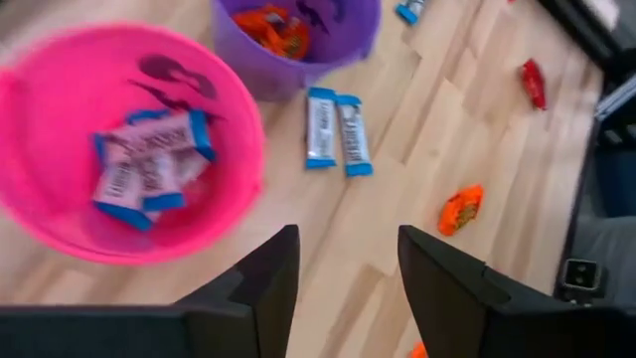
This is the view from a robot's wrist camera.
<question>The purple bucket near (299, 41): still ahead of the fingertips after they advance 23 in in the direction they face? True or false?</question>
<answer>false</answer>
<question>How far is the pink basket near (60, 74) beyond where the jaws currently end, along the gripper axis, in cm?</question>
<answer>10.8 cm.</answer>
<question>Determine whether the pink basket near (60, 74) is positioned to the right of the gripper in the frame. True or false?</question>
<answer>false</answer>
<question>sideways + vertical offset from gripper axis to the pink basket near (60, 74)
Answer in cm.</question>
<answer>Aligning the claw with the pink basket near (60, 74) in the end effector's frame takes 16.9 cm to the left and 5.1 cm up.</answer>
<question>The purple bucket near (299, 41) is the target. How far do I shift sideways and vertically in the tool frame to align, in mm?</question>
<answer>Move 34 mm to the left and 79 mm up.</answer>
